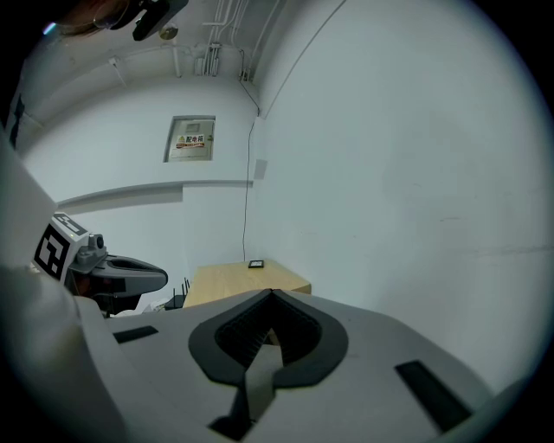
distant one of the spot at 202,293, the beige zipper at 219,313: no beige zipper visible
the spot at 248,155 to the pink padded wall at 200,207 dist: not found
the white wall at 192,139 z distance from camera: 104.3cm
